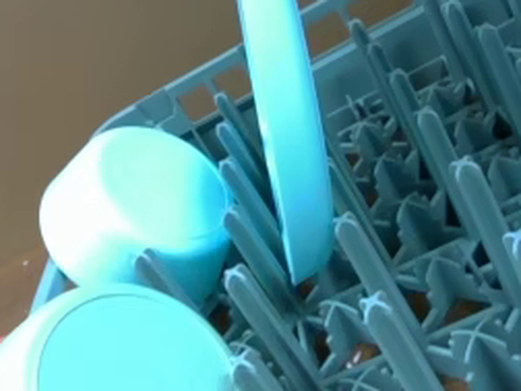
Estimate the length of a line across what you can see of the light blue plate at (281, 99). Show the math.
Real size ≈ 2.4 cm
Opposite edges: (257, 104), (316, 93)
Size in pixels = √((316 - 257)² + (104 - 93)²) = 60 px
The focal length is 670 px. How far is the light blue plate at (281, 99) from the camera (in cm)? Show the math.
Depth = focal length × real size / size in pixels = 670 × 2.4 / 60 = 26.8 cm
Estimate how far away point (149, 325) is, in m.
0.273
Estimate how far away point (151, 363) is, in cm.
26.0
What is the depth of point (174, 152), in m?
0.413
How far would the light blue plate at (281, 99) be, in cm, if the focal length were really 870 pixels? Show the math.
Depth = focal length × real size / size in pixels = 870 × 2.4 / 60 = 34.8 cm
